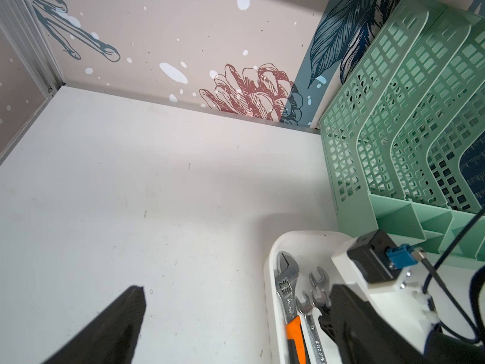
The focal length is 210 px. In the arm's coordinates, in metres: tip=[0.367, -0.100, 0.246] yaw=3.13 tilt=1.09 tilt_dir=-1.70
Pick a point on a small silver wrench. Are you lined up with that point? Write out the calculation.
Small silver wrench: pixel (304, 308)
Where the gripper would land if it went straight down: (201, 317)
Error right in the image: about 0.154 m
Error up in the image: about 0.012 m
Image right, in the arm's axes = (cos(yaw), sin(yaw)) = (cos(3.13), sin(3.13)) = (-1.000, 0.012)
Image up, in the arm's axes = (-sin(yaw), cos(yaw)) = (-0.012, -1.000)
Move = error right * image right + error up * image up = 0.154 * (-1.000, 0.012) + 0.012 * (-0.012, -1.000) = (-0.154, -0.010) m
Goal = tip + move = (0.367, -0.100) + (-0.154, -0.010) = (0.213, -0.110) m
Distance to move = sqrt((-0.154)^2 + (-0.010)^2) = 0.154 m
Lined up (within 0.02 m)? 0.154 >= 0.02, so no
